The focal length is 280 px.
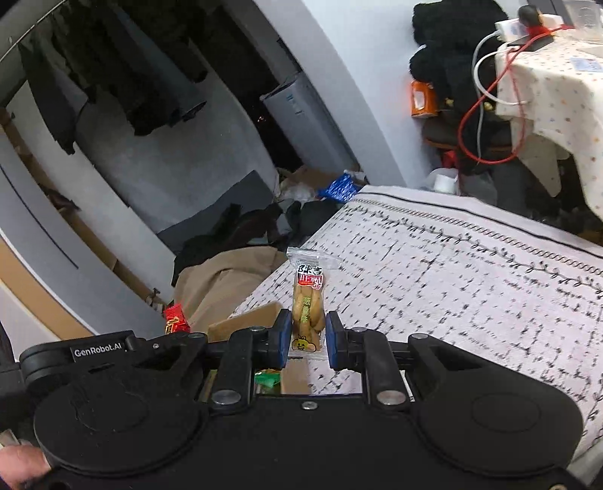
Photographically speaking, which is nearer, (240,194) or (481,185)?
(481,185)

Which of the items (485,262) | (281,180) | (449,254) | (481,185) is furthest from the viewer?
(281,180)

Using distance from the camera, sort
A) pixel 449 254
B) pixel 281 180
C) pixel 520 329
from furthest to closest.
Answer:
pixel 281 180, pixel 449 254, pixel 520 329

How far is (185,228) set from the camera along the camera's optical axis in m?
1.88

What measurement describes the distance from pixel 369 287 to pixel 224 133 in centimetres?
179.0

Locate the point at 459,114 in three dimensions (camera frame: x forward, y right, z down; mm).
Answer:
(665, 441, -389)

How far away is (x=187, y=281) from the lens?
3.749ft

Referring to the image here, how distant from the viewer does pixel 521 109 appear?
309mm

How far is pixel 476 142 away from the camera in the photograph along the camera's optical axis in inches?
26.83

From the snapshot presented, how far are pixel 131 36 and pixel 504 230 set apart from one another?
1546 millimetres

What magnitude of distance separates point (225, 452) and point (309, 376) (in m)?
0.42

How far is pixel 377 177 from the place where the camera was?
114.7cm

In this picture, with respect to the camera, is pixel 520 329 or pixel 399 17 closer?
pixel 520 329

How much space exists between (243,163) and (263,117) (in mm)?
388

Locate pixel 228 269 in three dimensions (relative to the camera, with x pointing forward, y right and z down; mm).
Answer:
(989, -285, 75)

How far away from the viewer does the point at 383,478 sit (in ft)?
0.11

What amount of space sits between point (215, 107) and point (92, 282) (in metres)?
1.42

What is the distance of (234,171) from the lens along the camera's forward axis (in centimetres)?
198.7

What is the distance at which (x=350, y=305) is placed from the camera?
1.575 feet

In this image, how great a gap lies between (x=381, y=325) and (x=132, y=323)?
1.27 m

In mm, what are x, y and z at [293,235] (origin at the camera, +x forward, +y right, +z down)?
(1580, -80, -73)

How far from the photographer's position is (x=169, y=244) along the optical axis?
181.9 cm

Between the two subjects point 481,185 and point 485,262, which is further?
point 481,185
